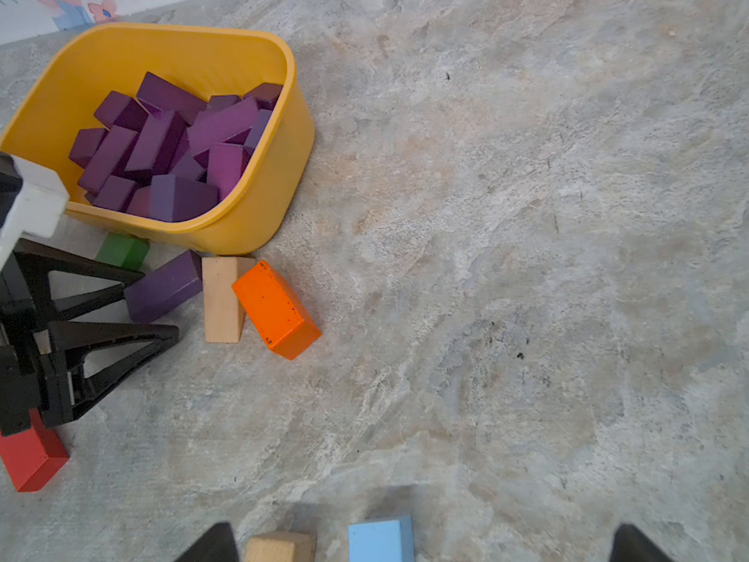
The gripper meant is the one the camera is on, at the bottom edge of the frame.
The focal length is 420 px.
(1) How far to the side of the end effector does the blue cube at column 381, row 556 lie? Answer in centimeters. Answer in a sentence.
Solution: Measured sideways from the fingers, the position of the blue cube at column 381, row 556 is 3.1cm to the left.
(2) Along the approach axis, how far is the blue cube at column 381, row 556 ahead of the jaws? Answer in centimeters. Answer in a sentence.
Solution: The gripper's remaining advance to be level with the blue cube at column 381, row 556 is 9.2cm.
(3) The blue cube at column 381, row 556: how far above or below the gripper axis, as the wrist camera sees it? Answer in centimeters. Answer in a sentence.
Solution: For the arm to point straight at the blue cube at column 381, row 556, its up/down shift in the gripper's own frame is 13.7cm down.
